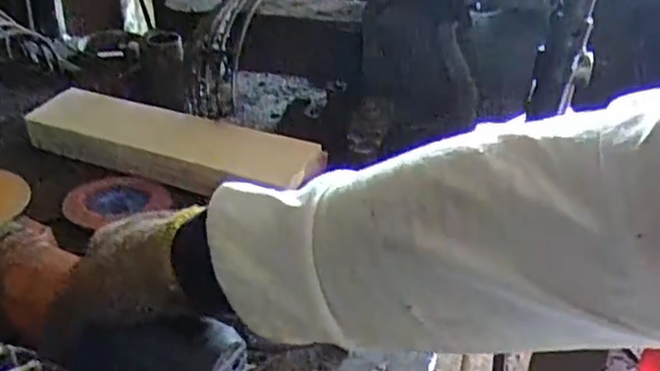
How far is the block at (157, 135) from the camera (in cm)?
68.0
